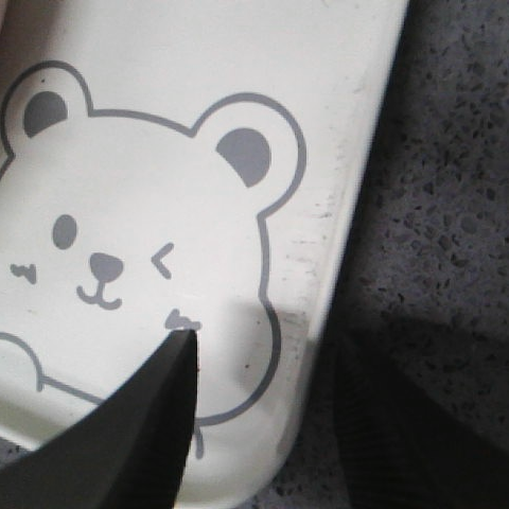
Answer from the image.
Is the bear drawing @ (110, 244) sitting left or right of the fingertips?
left

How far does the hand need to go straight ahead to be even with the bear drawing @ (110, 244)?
about 32 millimetres

